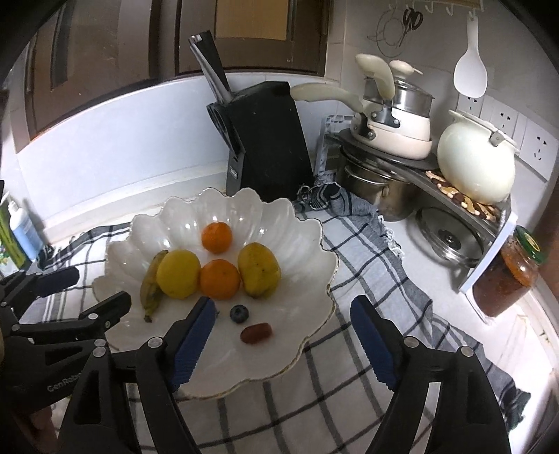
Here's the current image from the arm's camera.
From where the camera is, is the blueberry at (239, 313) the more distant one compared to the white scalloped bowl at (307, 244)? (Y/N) N
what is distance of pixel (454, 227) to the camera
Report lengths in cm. 35.2
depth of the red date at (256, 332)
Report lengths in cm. 20.7
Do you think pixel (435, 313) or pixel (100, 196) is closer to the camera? pixel (435, 313)
